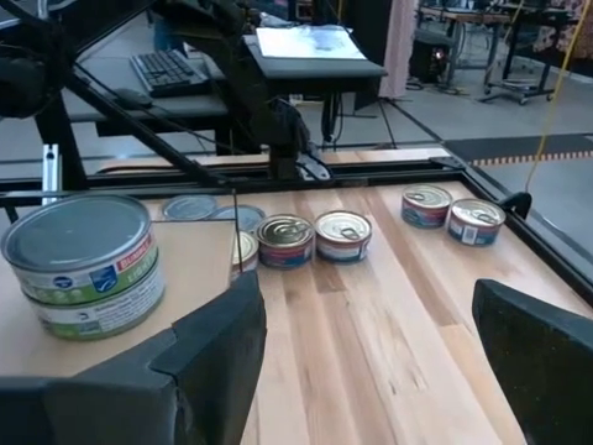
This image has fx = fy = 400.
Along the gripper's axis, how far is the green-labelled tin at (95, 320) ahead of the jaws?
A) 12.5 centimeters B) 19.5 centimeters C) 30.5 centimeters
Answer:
A
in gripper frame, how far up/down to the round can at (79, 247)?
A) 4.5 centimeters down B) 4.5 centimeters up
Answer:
A
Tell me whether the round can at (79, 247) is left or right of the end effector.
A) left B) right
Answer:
A
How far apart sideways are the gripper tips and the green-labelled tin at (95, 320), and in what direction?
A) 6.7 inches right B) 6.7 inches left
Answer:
B
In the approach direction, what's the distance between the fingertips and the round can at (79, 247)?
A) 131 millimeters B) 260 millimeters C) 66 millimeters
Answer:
A
